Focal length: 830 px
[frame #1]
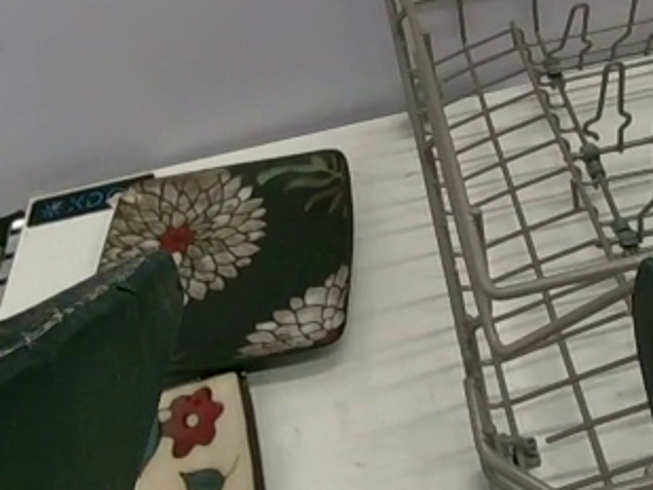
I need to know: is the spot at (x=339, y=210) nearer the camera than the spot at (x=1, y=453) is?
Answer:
no
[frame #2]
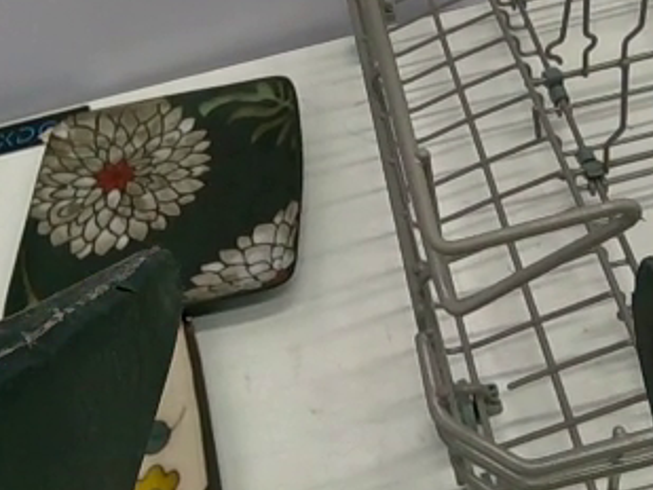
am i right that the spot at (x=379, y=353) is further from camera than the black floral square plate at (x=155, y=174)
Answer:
no
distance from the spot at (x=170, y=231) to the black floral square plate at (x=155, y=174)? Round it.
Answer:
approximately 0.06 m
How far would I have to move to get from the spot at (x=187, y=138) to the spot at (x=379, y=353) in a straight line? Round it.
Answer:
approximately 0.24 m
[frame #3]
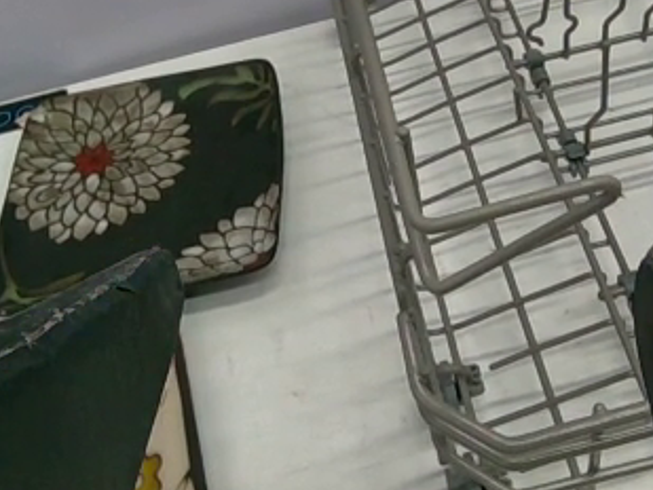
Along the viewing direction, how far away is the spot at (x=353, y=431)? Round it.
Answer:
approximately 0.46 m
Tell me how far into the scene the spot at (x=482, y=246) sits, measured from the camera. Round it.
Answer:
approximately 0.50 m
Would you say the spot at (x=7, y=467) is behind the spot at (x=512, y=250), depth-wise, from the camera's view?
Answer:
no
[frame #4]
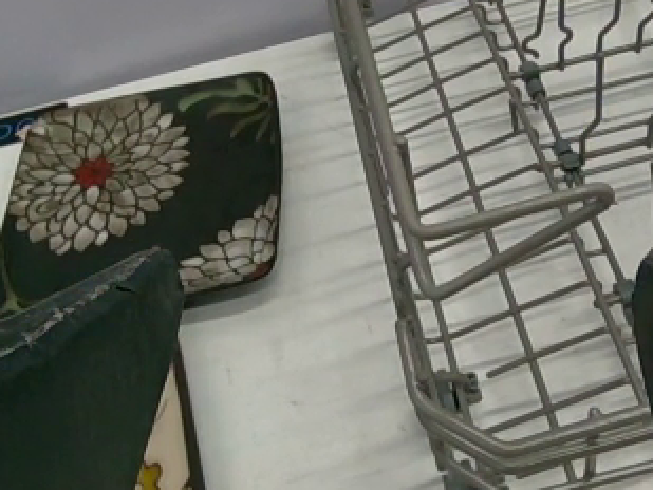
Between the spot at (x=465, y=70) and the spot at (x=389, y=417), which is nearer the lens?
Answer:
the spot at (x=389, y=417)
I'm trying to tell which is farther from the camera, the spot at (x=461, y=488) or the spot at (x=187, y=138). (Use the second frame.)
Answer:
the spot at (x=187, y=138)
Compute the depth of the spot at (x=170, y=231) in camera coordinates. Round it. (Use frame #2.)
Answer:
approximately 0.58 m
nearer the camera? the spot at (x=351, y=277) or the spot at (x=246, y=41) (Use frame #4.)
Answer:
the spot at (x=351, y=277)
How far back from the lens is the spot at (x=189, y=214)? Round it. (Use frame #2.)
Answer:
approximately 0.59 m
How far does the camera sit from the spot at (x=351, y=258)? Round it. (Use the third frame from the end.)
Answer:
approximately 0.54 m
